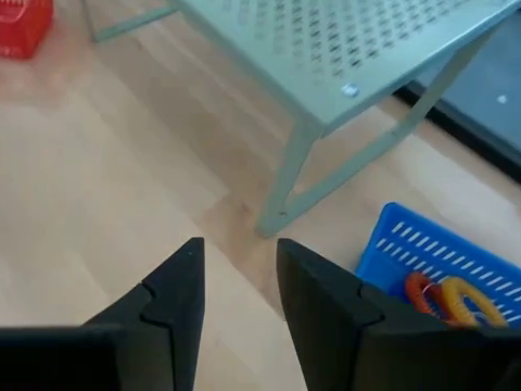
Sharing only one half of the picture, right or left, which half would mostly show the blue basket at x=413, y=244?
Right
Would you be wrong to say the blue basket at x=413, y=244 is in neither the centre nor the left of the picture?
No
